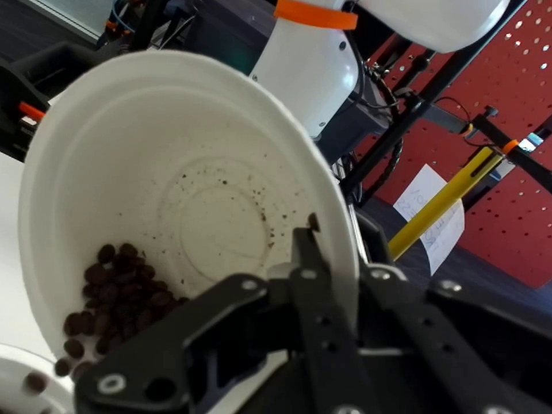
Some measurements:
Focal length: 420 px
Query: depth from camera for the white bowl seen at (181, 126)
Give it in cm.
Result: I'd estimate 18.0 centimetres.
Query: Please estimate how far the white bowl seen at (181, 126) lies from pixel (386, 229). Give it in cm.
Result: Around 313.0 centimetres.
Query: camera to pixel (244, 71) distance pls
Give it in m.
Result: 0.654 metres.
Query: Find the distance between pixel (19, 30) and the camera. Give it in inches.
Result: Estimated at 93.4 inches.
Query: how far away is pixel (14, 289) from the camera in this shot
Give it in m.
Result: Pixel (14, 289) sits about 0.296 metres away.
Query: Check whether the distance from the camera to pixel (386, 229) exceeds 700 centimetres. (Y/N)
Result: N
